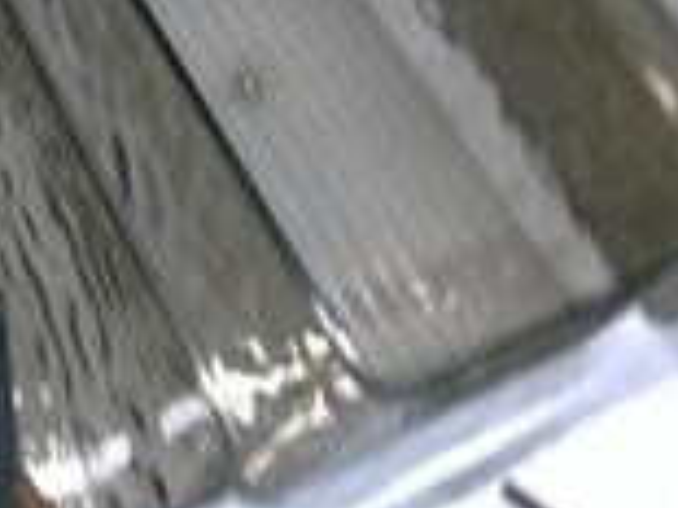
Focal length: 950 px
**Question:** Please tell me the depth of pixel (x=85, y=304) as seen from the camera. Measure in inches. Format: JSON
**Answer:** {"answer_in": 8.1}

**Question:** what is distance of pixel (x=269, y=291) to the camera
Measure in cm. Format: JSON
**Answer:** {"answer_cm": 20.6}

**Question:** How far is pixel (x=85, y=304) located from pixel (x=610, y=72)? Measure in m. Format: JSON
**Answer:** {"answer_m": 0.182}

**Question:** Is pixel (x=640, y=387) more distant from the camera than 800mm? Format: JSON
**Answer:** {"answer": false}

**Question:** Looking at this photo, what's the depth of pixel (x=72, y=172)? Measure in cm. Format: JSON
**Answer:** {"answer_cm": 19.6}

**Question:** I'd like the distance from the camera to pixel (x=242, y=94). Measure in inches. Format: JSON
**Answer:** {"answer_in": 12.6}

